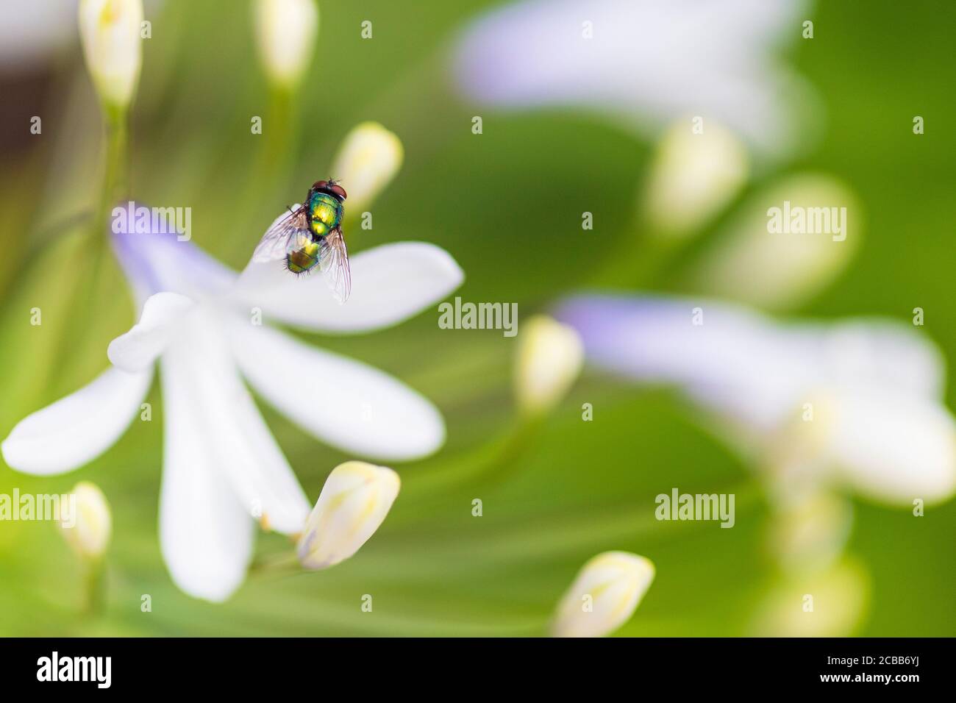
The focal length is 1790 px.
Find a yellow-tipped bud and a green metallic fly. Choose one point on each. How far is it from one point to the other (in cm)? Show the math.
Yellow-tipped bud: pixel (693, 177), depth ≈ 16.4 cm
Green metallic fly: pixel (312, 238), depth ≈ 14.8 cm
Offset across the image ≈ 3.4 cm
Depth offset = 16.4 − 14.8 = 1.6 cm
Total distance = √(offset across the image² + depth offset²) = √(3.4² + 1.6²) = 3.8 cm
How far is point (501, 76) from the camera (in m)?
0.170
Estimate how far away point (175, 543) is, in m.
0.140
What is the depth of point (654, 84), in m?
0.173
